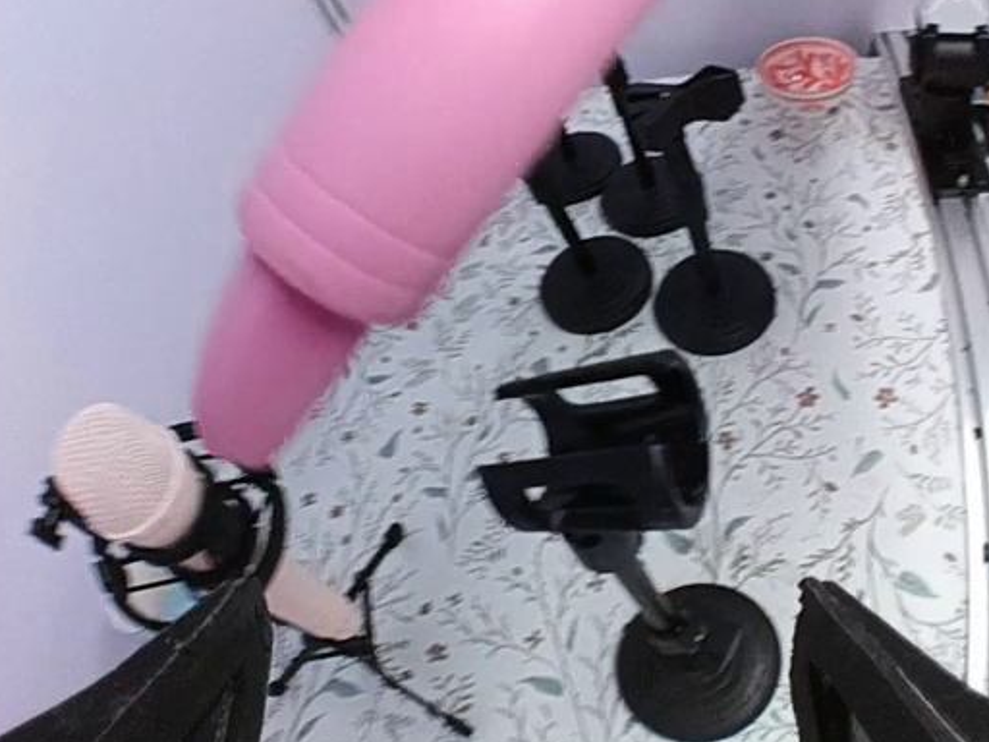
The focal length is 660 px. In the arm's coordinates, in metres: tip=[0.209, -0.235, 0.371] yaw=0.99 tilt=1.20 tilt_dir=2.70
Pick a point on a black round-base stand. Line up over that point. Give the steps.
Black round-base stand: pixel (700, 696)
Where the gripper would land: (714, 730)
Gap right in the picture ≈ -0.006 m
Gap up in the picture ≈ 0.024 m
Picture right, in the arm's axes = (cos(yaw), sin(yaw)) = (cos(0.99), sin(0.99)) = (0.549, 0.836)
Picture up, in the arm's axes = (-sin(yaw), cos(yaw)) = (-0.836, 0.549)
Move = gap right * picture right + gap up * picture up = -0.006 * (0.549, 0.836) + 0.024 * (-0.836, 0.549) = (-0.023, 0.008) m
Goal = tip + move = (0.209, -0.235) + (-0.023, 0.008) = (0.186, -0.227) m
Length of the move = sqrt((-0.023)^2 + 0.008^2) = 0.024 m
Lined up already (within 0.02 m)? 0.024 >= 0.02, so no
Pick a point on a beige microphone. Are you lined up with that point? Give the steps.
Beige microphone: pixel (126, 474)
Where the gripper would land: (714, 730)
Gap right in the picture ≈ -0.166 m
Gap up in the picture ≈ 0.062 m
Picture right, in the arm's axes = (cos(yaw), sin(yaw)) = (cos(0.99), sin(0.99)) = (0.549, 0.836)
Picture up, in the arm's axes = (-sin(yaw), cos(yaw)) = (-0.836, 0.549)
Move = gap right * picture right + gap up * picture up = -0.166 * (0.549, 0.836) + 0.062 * (-0.836, 0.549) = (-0.143, -0.105) m
Goal = tip + move = (0.209, -0.235) + (-0.143, -0.105) = (0.066, -0.340) m
Length of the move = sqrt((-0.143)^2 + (-0.105)^2) = 0.177 m
Lined up (within 0.02 m)? 0.177 >= 0.02, so no
